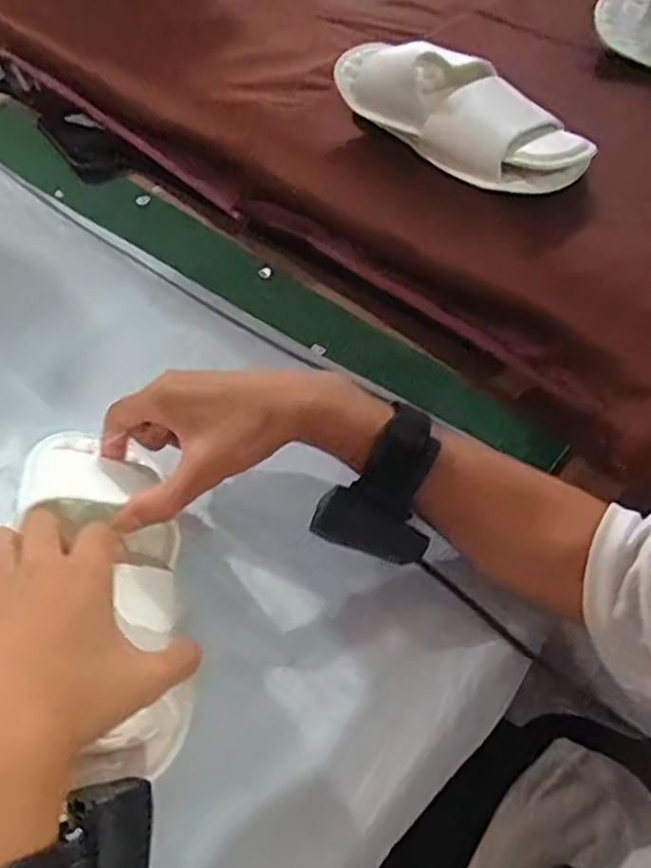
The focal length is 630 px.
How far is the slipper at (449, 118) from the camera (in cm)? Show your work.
Opposite edges: (357, 45), (569, 186)
True size parallel to the image plane ≈ 21.2 cm
Size in the image = √((569 - 357)² + (186 - 45)²) = 255 px
Distance = focal length × true size / size in the image = 630 × 21.2 / 255 = 52.4 cm
